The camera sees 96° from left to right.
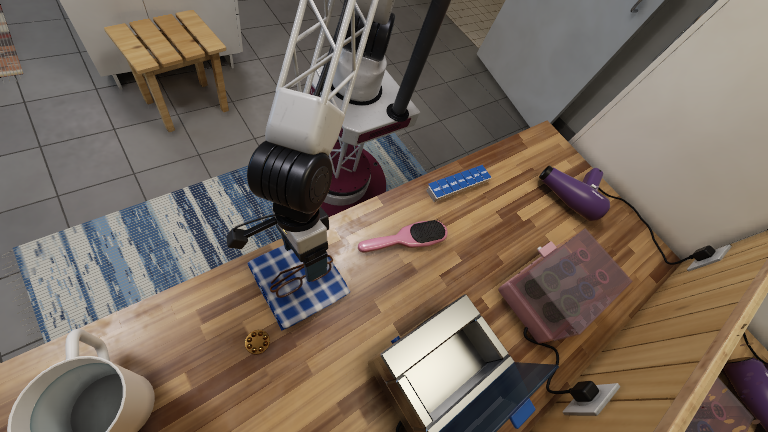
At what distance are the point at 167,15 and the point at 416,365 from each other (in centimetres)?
192.9

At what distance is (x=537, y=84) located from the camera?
2451mm

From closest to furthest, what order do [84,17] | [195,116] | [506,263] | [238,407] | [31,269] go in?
1. [238,407]
2. [506,263]
3. [31,269]
4. [84,17]
5. [195,116]

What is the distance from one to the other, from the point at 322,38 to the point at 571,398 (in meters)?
0.822

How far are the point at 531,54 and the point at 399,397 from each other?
100.70 inches

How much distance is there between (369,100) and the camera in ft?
4.346

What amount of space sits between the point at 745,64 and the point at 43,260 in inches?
92.25

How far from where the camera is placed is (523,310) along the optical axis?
777 mm

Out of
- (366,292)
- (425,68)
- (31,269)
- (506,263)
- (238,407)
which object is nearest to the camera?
(238,407)

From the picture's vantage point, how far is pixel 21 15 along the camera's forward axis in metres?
1.948

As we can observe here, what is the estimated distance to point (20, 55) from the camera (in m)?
1.825

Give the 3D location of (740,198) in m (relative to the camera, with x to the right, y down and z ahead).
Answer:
(0.907, -0.045, 0.878)

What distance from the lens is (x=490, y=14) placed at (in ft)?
10.881

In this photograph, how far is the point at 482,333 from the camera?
0.649m

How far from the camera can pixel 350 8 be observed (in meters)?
0.444

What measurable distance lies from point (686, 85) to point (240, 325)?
3.910 feet

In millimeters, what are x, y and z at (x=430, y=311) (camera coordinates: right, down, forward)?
(102, 210, 760)

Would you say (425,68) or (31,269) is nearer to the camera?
(31,269)

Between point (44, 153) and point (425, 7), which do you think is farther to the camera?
point (425, 7)

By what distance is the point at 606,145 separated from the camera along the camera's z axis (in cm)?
108.8

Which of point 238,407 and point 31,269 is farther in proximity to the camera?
point 31,269

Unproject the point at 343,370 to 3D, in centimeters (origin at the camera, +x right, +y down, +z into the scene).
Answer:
(-7.7, 29.5, 65.8)

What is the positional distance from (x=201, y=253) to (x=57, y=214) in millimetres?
618
